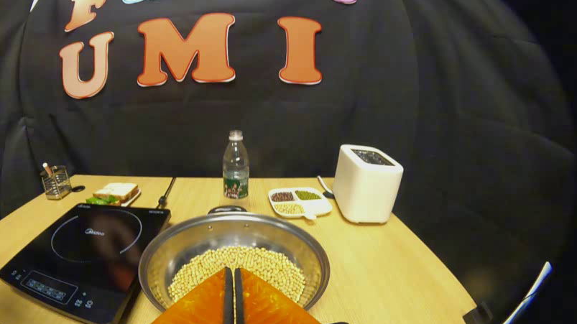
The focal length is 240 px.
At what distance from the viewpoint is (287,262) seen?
1.107ft

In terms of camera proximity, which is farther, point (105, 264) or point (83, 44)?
point (83, 44)

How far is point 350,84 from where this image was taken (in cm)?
82.7

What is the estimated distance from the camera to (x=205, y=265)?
1.006 ft

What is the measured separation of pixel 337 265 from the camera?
365 mm

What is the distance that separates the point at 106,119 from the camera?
2.004 feet

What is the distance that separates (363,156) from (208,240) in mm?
424

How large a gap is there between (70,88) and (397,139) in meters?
1.283

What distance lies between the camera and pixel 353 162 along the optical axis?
0.506 metres

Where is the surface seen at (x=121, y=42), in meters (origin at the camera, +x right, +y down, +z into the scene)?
(-0.541, -0.501, 0.546)

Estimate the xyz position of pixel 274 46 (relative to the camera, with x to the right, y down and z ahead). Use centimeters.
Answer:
(-2.3, -46.9, 73.5)

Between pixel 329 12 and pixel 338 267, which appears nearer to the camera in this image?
pixel 338 267

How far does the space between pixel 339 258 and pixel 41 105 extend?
3.575 ft

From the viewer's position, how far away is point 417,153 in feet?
2.732

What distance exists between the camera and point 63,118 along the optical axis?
0.526 metres

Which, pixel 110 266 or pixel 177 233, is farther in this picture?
pixel 177 233

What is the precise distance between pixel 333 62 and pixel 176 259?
33.60 inches

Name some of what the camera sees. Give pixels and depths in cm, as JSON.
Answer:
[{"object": "toaster", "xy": [368, 183], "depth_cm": 47.9}, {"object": "wooden table", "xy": [402, 280], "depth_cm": 31.5}, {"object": "induction cooktop", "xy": [85, 258], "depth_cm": 21.8}]
